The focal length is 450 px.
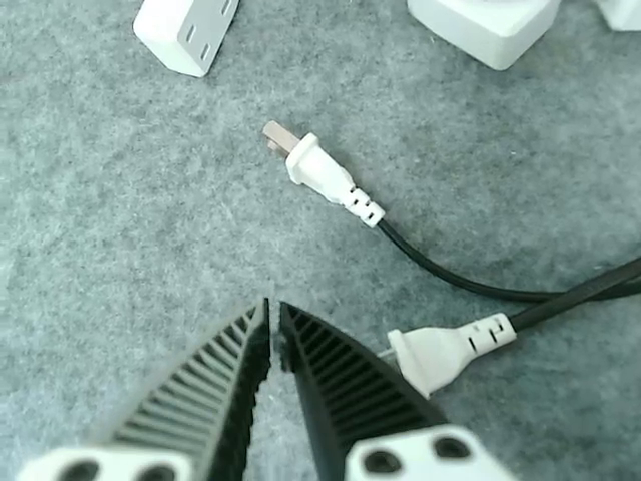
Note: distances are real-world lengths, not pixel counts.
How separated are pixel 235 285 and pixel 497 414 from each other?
3.54 inches

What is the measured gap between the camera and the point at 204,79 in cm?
16.1

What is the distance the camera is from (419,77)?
0.493 feet

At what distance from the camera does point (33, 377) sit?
0.528 feet

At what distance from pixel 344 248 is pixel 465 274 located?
3.9cm

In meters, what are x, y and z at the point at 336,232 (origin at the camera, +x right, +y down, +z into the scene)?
(0.008, -0.001, 0.149)

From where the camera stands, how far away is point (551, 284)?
137 mm

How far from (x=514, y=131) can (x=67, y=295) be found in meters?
0.160

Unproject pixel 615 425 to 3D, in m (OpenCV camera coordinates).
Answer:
(0.087, 0.054, 0.131)

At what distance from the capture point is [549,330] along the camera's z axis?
135 mm

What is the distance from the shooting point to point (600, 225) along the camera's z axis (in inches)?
5.34

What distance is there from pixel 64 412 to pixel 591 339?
6.75 inches

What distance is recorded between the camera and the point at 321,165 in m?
0.139

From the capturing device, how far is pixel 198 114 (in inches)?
6.32

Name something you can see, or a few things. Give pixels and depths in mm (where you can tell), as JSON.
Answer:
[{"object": "grey carpet", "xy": [109, 210], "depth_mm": 162}, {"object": "slotted socket block", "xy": [185, 29], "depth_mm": 146}, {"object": "black cord", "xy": [451, 280]}, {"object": "plain white block", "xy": [486, 25], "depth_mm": 134}]
